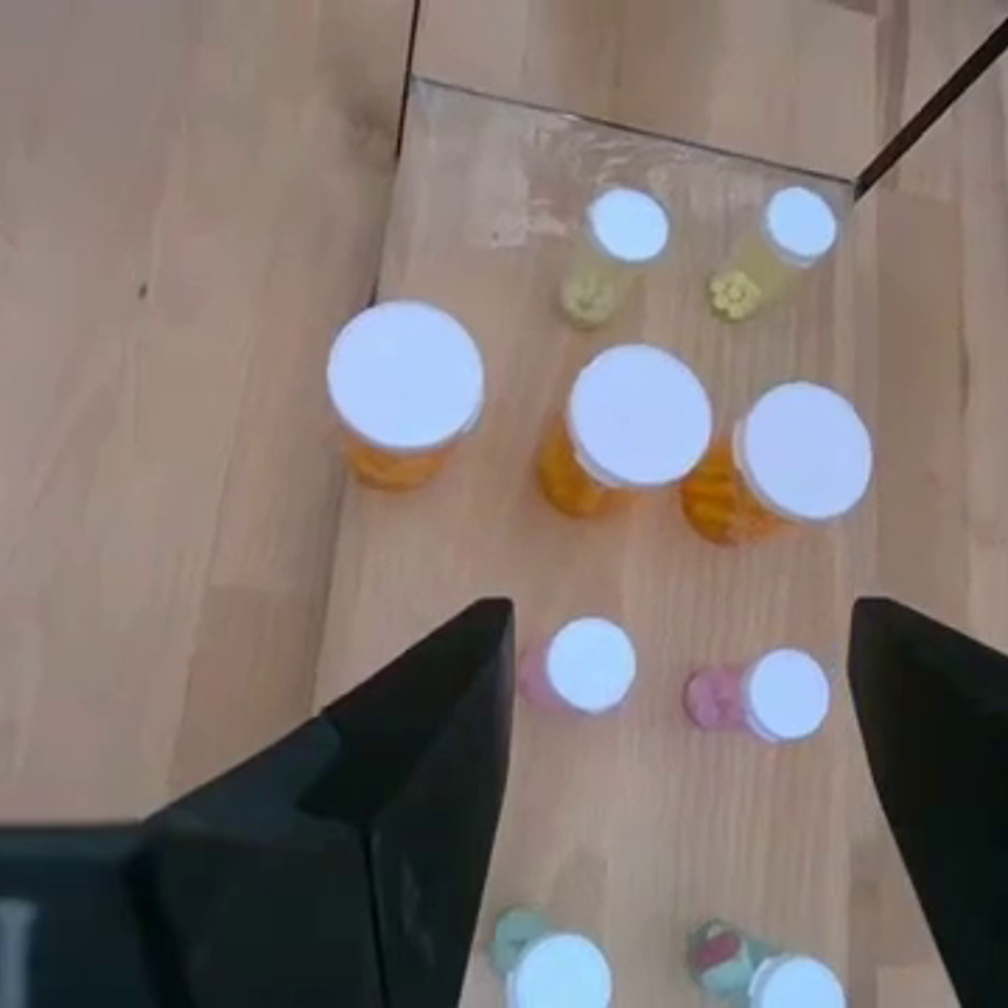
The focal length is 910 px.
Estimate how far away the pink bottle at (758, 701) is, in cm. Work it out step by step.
Real span: about 2.3 cm
Edges: (758, 659), (758, 737)
Span in pixels = 737 - 659 = 78 px
Distance = focal length * real span / span in pixels = 910 * 2.3 / 78 = 26.8 cm
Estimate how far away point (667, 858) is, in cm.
31.4
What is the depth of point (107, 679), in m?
0.324
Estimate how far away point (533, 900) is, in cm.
30.0
